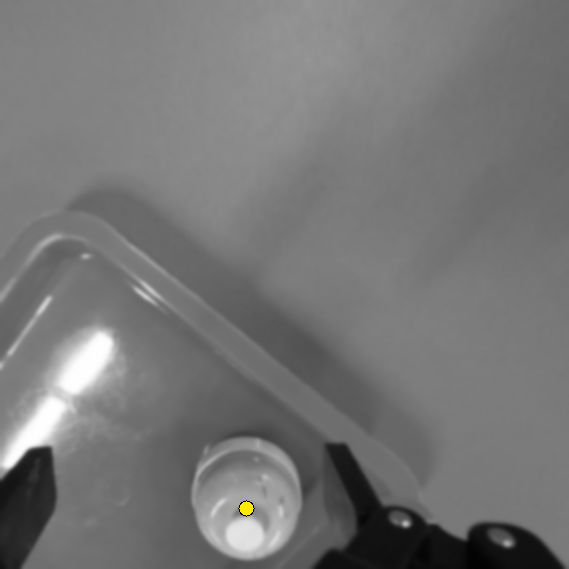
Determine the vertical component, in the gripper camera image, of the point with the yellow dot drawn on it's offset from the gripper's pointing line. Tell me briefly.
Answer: About 68 millimeters down.
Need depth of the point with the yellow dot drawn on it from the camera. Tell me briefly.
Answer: Looks like 244 millimeters.
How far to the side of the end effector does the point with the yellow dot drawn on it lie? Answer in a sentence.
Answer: I'd say 27 millimeters right.
